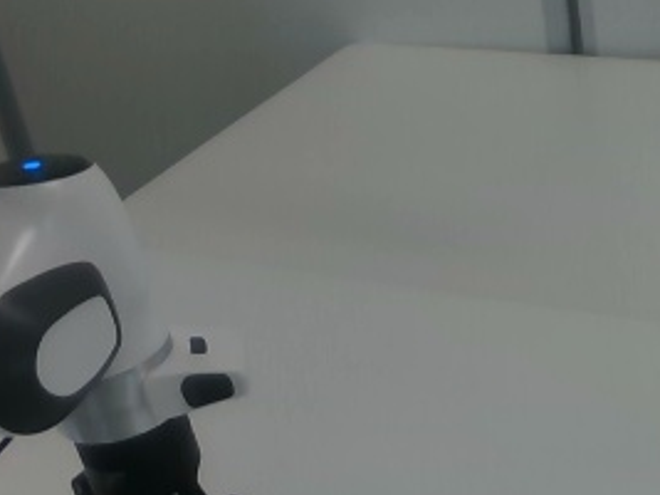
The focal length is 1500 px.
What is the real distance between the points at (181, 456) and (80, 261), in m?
0.168
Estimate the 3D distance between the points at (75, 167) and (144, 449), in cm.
19.1
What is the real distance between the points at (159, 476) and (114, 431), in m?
0.050
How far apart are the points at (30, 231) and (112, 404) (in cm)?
13.1
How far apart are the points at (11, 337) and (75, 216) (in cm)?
9.4
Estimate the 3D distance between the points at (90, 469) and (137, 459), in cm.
3.8
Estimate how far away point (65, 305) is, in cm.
85.3
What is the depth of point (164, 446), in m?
0.985
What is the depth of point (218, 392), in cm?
97.2
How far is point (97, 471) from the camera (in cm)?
98.5
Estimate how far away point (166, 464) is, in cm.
98.9
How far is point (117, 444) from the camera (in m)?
0.978
